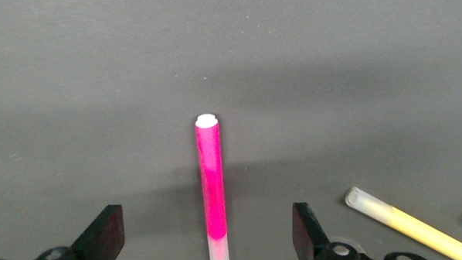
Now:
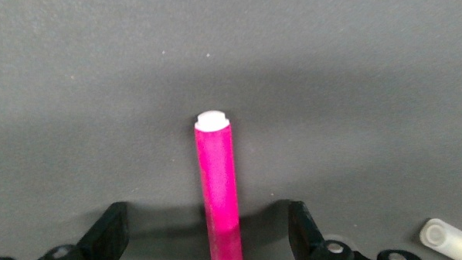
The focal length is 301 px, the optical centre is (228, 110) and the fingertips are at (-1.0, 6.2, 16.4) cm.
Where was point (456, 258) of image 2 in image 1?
[366, 213]
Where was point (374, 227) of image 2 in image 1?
[315, 193]
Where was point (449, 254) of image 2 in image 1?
[361, 210]
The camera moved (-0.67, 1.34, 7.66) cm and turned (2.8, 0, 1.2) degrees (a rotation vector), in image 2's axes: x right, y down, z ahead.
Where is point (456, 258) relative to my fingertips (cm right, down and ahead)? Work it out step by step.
Same point in image 1: (366, 213)
Lens distortion: small
Corrected for the turn = (366, 213) rotated by (-2.8, 0, -1.2) degrees = (371, 227)
Shift in x = 371 - 456 = -85 px
Pixels from centre = 371 - 228 = 143 px
Depth = (focal length * move right - pixels from centre * move ahead) / shift = (301 * (-0.67) - 143 * 7.66) / (-85) = (-201.67 - 1095.38) / (-85) = -1297.05 / (-85) = 15.3 cm
Right of the camera = (x - centre x) * depth / focal length = (456 - 228) * 15.3 / 301 = 11.6 cm
Down from the camera = (y - centre y) * depth / focal length = (258 - 110) * 15.3 / 301 = 7.5 cm
From the fingertips = (right, down, depth) - fingertips = (11.6, 7.5, 15.3) - (-1.0, 6.2, 16.4) = (12.6, 1.3, -1.1) cm
Between the fingers? no
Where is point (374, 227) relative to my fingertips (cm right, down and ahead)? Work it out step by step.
Same point in image 1: (315, 193)
Lens distortion: small
Corrected for the turn = (315, 193) rotated by (-2.8, 0, -1.2) degrees = (318, 207)
Shift in x = 318 - 374 = -56 px
Pixels from centre = 318 - 228 = 90 px
Depth = (focal length * move right - pixels from centre * move ahead) / shift = (301 * (-0.67) - 90 * 7.66) / (-56) = (-201.67 - 689.4) / (-56) = -891.07 / (-56) = 15.9 cm
Right of the camera = (x - centre x) * depth / focal length = (374 - 228) * 15.9 / 301 = 7.7 cm
Down from the camera = (y - centre y) * depth / focal length = (227 - 110) * 15.9 / 301 = 6.2 cm
From the fingertips = (right, down, depth) - fingertips = (7.7, 6.2, 15.9) - (-1.0, 6.2, 16.4) = (8.7, 0.0, -0.5) cm
Between the fingers? no
